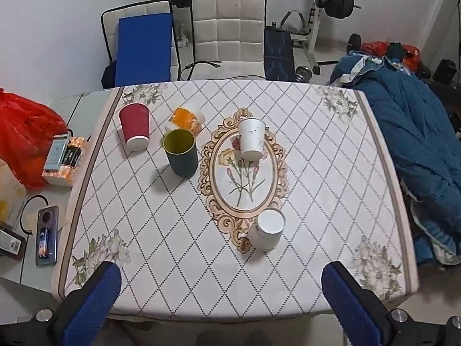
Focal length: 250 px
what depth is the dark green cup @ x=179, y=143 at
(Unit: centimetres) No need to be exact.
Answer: 53 centimetres
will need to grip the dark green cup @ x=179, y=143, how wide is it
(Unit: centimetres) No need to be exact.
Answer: 6 centimetres
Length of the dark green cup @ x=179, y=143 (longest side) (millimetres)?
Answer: 111 millimetres
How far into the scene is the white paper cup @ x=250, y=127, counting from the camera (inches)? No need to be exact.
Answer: 22 inches
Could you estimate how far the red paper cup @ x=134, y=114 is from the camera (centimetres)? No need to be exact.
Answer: 59 centimetres
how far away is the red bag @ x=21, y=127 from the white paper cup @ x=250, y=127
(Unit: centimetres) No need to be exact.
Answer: 62 centimetres
